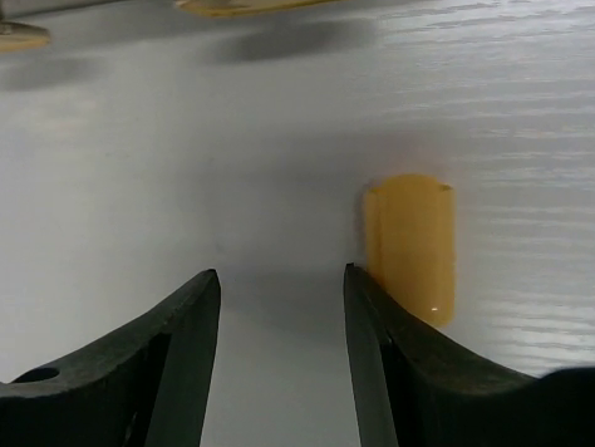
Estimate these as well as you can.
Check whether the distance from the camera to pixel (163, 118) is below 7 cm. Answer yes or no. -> No.
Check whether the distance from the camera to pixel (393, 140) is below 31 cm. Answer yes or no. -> Yes.
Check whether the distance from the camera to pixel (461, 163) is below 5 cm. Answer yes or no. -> No.
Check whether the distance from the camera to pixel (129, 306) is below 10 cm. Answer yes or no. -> No.
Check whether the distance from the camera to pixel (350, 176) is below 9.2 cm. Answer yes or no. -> No.
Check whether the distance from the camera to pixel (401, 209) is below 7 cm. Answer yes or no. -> No.
